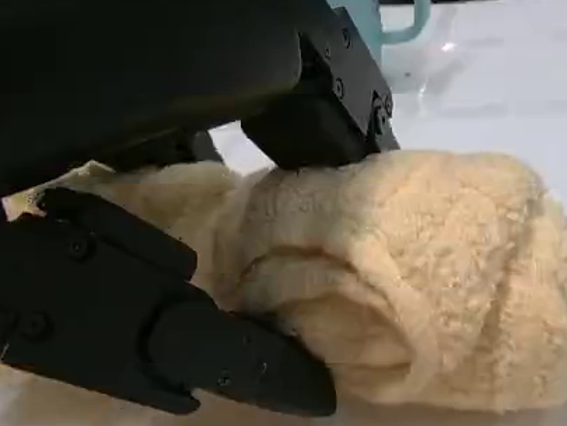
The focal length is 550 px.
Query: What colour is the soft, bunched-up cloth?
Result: Pale yellow or cream
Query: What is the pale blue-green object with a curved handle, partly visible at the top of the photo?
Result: A mug or cup
Query: Now find how far the towel at (443, 272) is from the spot at pixel (401, 131). Use a full sentence.
Result: The vector from the spot at pixel (401, 131) to the towel at (443, 272) has a length of 174 millimetres.
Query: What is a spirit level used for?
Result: It is used to check whether a surface is perfectly horizontal or vertical.
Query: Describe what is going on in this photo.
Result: A black robotic gripper is positioned around a thick, fluffy, pale yellow towel that is bunched up on a white surface. Part of a pale blue-green mug with a handle can be seen behind it at the top.
Query: Relative to the camera, is the spot at pixel (375, 35) farther off than the spot at pixel (458, 292)?
Result: Yes.
